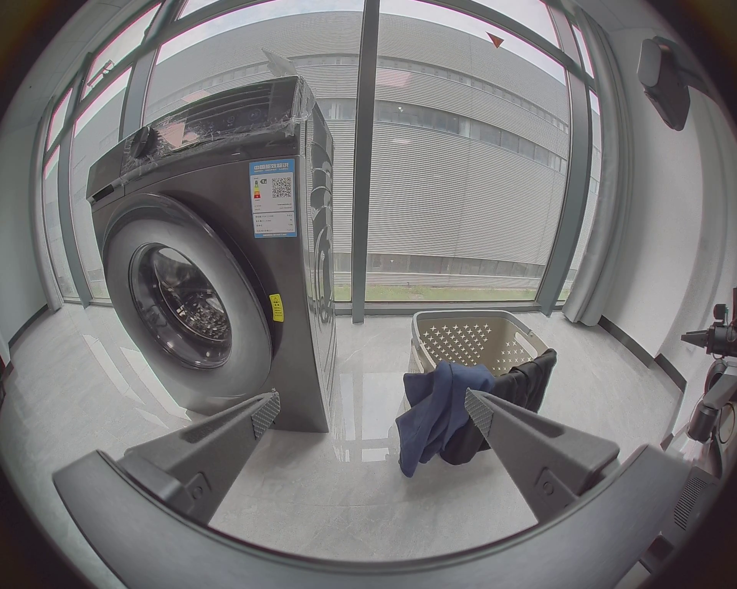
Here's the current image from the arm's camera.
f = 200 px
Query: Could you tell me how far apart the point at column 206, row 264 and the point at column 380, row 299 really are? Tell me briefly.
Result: About 41.6 inches.
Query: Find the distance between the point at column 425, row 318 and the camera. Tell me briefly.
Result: Its depth is about 22.9 inches.
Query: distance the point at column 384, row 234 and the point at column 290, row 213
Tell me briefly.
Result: Estimated: 34.0 inches.
